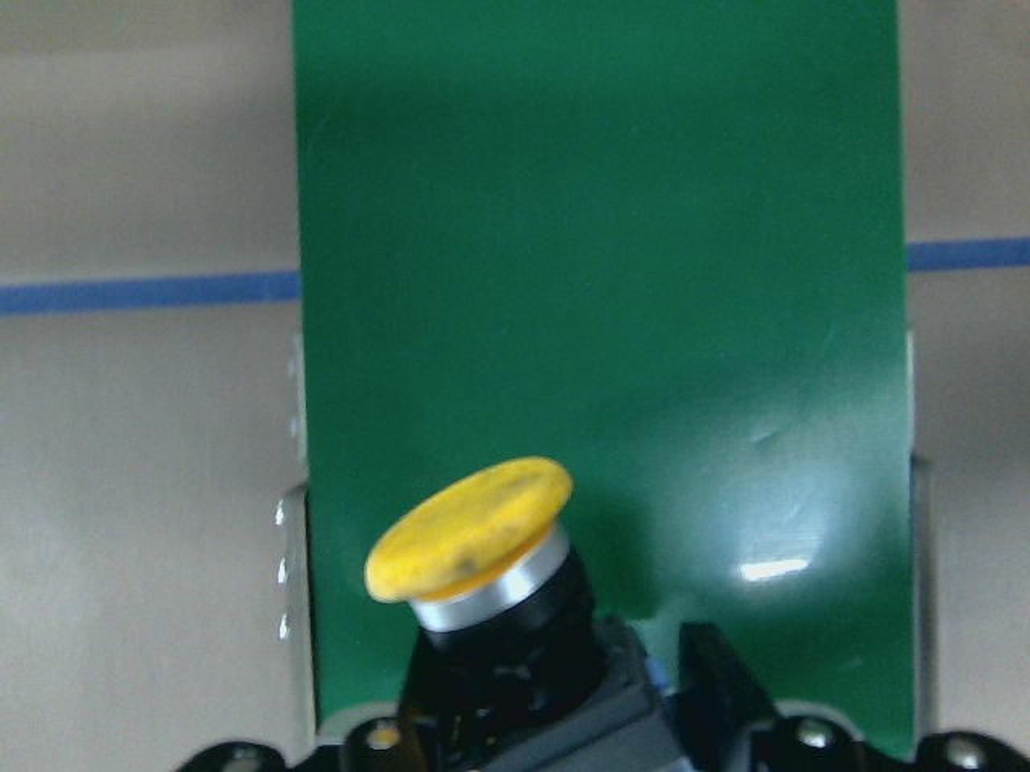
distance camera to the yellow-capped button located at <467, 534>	13.2 cm
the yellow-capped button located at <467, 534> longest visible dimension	4.3 cm
